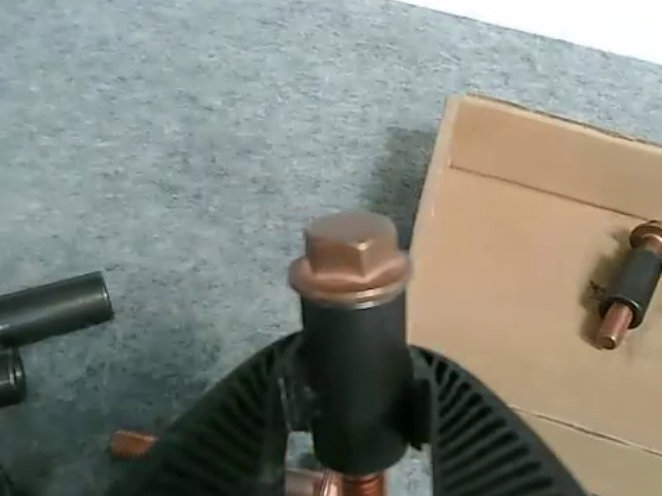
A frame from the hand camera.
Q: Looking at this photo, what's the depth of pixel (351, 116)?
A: 12.9 inches.
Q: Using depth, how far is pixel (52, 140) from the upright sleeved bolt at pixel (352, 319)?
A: Looks like 8.9 inches.
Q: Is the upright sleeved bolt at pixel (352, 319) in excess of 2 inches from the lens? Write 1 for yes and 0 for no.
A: 1
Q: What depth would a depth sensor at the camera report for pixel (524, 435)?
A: The depth is 3.8 inches.
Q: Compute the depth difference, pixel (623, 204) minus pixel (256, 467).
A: Around 8.0 inches deeper.
